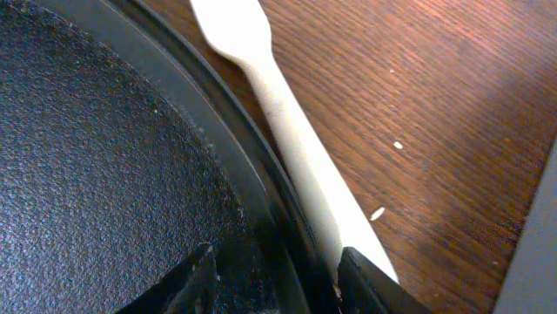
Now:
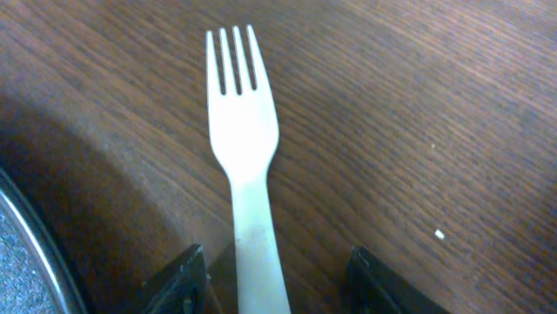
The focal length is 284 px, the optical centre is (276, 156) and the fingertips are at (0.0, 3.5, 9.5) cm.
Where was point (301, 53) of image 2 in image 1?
out of view
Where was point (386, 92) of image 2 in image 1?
[351, 23]
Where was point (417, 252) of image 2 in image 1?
[380, 160]
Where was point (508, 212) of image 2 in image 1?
[449, 124]
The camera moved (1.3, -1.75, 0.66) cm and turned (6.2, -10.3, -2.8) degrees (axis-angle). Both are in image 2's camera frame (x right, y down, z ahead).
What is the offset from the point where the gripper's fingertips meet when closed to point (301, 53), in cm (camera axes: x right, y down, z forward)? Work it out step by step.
Same point in image 1: out of view, so can't triangulate
Depth ≈ 12.4 cm
Right of the camera = (x - centre x) × depth / focal length = (301 - 276) × 12.4 / 284 = 1.1 cm
Down from the camera = (y - centre y) × depth / focal length = (53 - 156) × 12.4 / 284 = -4.5 cm
From the fingertips = (right, down, depth) - fingertips = (1.1, -4.5, 12.4) - (0.0, 3.5, 9.5) = (1.1, -8.0, 2.9) cm
Between the fingers? no
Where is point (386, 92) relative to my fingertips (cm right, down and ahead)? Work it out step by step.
Same point in image 1: (351, 23)
Lens distortion: small
Without the rotation = (351, 23) rotated by (-6.2, 10.3, 2.8) degrees = (410, 56)
Disparity in y = 56 - 92 = -36 px
Pixels from centre = 56 - 156 = -100 px
Depth = (focal length × move down - pixels from centre × move ahead) / disparity = (284 × (-1.75) - (-100) × 0.66) / (-36) = (-497 - (-66)) / (-36) = -431 / (-36) = 12.0 cm
Right of the camera = (x - centre x) × depth / focal length = (386 - 276) × 12.0 / 284 = 4.6 cm
Down from the camera = (y - centre y) × depth / focal length = (92 - 156) × 12.0 / 284 = -2.7 cm
From the fingertips = (right, down, depth) - fingertips = (4.6, -2.7, 12.0) - (0.0, 3.5, 9.5) = (4.6, -6.2, 2.5) cm
Between the fingers? no
